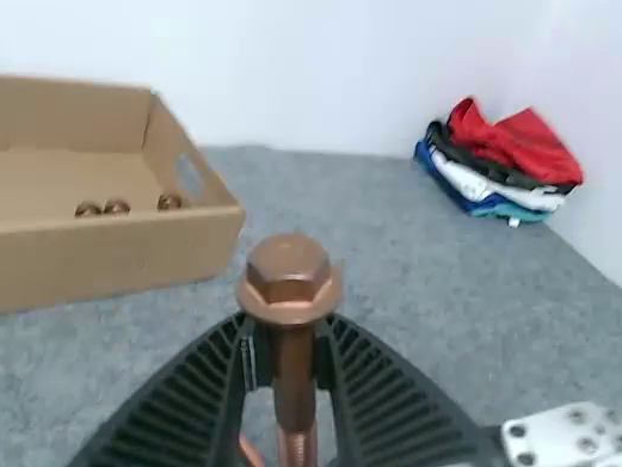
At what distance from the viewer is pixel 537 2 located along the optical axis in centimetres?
71.3

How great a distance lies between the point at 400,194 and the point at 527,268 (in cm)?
17.4

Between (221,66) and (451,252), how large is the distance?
12.60 inches

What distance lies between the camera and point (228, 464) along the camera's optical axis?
0.300ft

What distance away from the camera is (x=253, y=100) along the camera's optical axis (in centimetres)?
60.3

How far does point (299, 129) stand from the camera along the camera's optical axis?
25.89 inches

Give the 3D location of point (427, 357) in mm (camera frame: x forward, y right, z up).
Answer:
(446, 97, -103)

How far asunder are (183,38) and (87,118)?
0.120 meters

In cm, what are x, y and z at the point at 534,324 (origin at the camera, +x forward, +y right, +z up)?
(54.4, 22.6, -9.2)

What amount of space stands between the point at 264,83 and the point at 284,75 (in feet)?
0.081

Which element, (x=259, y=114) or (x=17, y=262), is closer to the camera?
(x=17, y=262)

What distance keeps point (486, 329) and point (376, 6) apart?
36.8 centimetres

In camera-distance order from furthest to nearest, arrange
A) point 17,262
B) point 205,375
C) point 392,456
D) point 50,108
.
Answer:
point 50,108
point 17,262
point 205,375
point 392,456

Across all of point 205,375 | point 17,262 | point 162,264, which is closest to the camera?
point 205,375

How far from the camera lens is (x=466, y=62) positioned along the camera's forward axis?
2.369 feet

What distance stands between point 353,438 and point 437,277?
47.6cm

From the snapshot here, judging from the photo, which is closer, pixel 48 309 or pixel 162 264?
pixel 48 309

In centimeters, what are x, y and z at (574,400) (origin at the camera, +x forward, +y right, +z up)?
(47.3, 23.2, -14.7)

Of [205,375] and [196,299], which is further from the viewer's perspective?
[196,299]

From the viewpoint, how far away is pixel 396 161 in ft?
2.482

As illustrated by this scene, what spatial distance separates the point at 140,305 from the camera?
38.1 centimetres

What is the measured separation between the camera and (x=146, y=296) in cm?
38.9

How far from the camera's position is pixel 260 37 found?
22.00 inches
